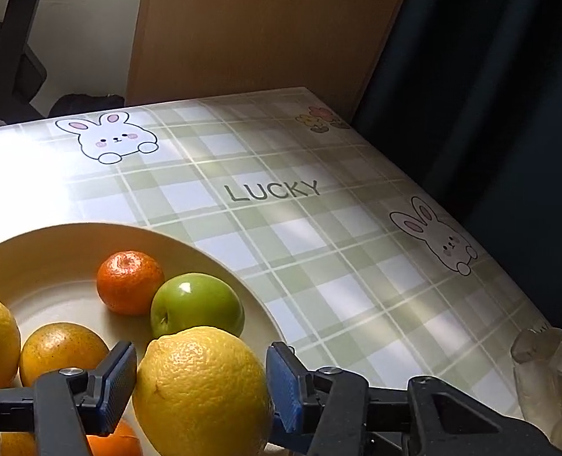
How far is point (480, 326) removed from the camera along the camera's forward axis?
0.333 metres

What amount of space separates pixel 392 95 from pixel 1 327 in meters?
0.536

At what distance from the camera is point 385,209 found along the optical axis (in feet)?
1.327

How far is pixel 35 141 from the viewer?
0.321 meters

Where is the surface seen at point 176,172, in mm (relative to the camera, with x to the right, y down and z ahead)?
(-84, -45, 344)

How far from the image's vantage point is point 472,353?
30.6cm

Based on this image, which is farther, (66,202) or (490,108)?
(490,108)

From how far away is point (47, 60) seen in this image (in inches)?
41.72

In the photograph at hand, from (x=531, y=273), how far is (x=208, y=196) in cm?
34.5

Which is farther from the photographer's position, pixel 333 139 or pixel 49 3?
pixel 49 3

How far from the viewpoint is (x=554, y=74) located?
362mm

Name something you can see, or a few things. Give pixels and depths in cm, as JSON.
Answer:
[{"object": "glossy green apple", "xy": [197, 305], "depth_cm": 20.4}, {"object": "round beige plate", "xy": [69, 235], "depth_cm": 23.1}, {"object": "large yellow dimpled lemon", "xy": [202, 398], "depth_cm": 13.1}, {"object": "checked desk", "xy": [325, 264], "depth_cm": 32.3}]

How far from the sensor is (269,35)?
1.681 feet

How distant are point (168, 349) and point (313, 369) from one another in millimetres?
133

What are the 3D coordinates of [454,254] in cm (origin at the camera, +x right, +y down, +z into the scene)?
(16.7, 2.3, 39.2)

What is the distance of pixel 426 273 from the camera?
0.357 metres

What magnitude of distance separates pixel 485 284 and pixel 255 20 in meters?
0.393

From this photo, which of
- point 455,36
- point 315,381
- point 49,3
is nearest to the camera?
point 315,381
